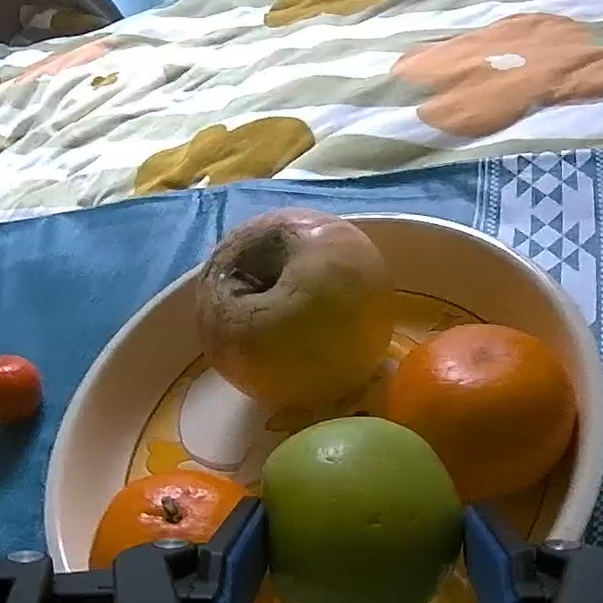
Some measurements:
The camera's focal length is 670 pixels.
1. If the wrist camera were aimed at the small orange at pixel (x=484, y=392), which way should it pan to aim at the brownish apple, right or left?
left
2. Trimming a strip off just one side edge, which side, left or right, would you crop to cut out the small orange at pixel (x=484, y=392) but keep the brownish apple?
right
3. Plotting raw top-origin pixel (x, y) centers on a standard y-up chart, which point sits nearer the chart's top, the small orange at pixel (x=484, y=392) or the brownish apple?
the small orange
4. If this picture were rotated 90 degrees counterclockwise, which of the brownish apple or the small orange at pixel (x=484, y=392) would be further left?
the brownish apple
